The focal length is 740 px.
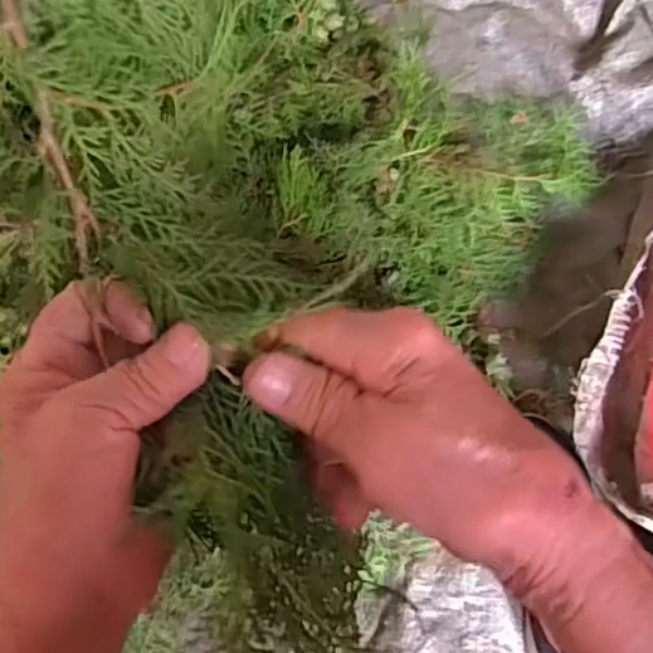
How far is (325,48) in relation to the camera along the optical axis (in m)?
0.77

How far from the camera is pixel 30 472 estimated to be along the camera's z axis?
228 millimetres

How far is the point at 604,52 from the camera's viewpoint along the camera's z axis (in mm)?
780

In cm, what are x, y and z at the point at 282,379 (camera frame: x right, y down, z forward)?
(-1.6, 1.8, 24.9)

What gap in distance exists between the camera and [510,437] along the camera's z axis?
22.9cm

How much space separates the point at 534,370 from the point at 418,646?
0.28 meters

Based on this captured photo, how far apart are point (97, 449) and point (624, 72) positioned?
0.71 metres

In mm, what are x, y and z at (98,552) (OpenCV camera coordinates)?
(-73, 72, 229)

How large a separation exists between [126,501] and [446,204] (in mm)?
564

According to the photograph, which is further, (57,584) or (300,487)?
(300,487)

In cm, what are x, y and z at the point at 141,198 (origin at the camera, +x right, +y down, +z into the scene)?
(-7.2, -4.9, 28.1)

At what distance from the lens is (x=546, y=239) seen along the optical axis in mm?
770

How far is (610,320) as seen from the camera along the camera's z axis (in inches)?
26.38

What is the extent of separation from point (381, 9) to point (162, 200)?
59.5 centimetres

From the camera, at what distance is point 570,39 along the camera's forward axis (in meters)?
0.80

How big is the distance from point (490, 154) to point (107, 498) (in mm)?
626

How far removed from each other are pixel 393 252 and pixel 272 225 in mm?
122

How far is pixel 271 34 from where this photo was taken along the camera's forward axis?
744mm

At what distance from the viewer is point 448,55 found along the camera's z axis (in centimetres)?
80.2
